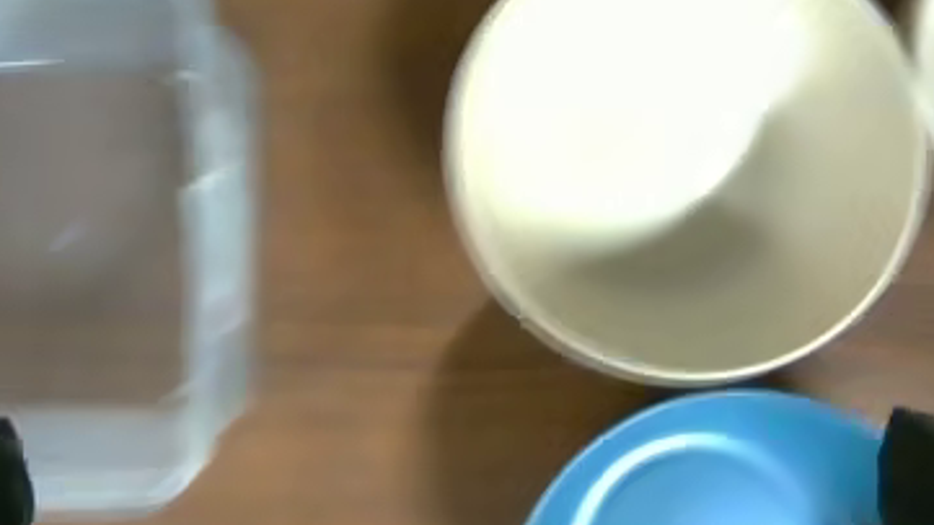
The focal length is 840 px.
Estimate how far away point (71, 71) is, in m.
0.388
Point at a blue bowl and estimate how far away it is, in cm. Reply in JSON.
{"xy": [705, 521], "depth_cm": 34.8}
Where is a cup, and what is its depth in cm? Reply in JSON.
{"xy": [686, 133], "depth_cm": 36.5}
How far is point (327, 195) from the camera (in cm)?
37.4
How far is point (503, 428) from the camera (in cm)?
35.8
